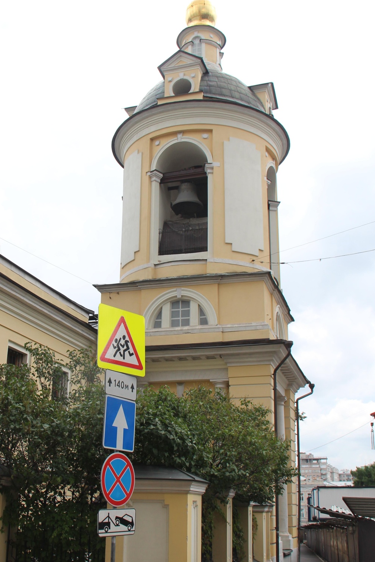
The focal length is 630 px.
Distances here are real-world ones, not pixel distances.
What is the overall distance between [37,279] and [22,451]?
388 inches

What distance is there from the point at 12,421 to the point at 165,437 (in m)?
2.29

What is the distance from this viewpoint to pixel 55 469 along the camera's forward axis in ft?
30.5

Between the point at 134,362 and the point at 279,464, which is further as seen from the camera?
the point at 279,464

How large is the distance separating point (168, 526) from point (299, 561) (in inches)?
707

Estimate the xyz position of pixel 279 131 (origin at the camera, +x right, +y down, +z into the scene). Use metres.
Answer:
(3.40, -5.54, 23.76)

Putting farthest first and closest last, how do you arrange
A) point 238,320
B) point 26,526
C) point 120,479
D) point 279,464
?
point 238,320, point 279,464, point 26,526, point 120,479

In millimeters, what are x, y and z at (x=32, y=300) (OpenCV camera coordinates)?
(-4147, 528, 16771)

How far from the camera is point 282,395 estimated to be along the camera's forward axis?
70.1 ft

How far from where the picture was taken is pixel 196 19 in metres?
28.3

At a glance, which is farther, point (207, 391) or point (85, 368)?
point (207, 391)

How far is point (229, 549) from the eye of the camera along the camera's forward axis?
1161cm

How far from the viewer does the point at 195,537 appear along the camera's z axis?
30.0ft

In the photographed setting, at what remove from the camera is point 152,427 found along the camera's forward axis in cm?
944

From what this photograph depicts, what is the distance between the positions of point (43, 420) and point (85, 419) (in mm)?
611

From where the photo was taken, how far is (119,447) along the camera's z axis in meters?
7.81

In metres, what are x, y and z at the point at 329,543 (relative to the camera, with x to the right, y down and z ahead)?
(6.26, 11.64, 28.02)

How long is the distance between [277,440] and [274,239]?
37.1 feet

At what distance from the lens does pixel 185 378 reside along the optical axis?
1958 centimetres

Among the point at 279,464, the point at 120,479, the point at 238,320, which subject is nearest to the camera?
the point at 120,479

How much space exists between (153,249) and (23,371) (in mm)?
12012

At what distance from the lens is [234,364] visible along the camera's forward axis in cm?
1908
